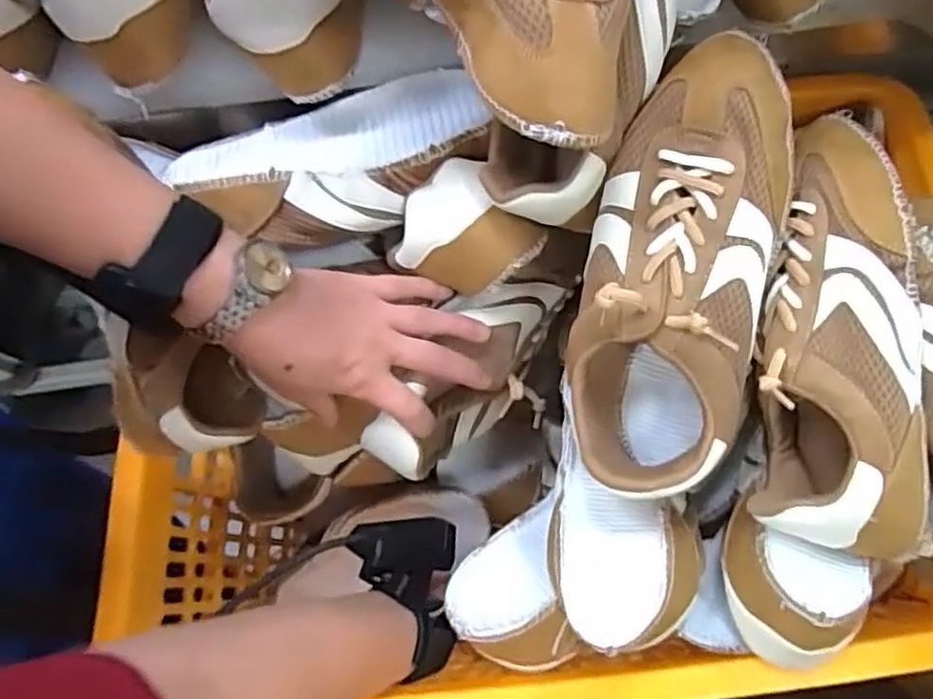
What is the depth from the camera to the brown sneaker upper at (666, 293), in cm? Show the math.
Edge pixels: (730, 30), (630, 496)
Actual span across the view ≈ 25.4 cm
Span in pixels = √((730 - 630)² + (496 - 30)²) = 477 px
Focal length ≈ 700 px
Depth = focal length · actual span / span in pixels = 700 · 25.4 / 477 = 37.3 cm
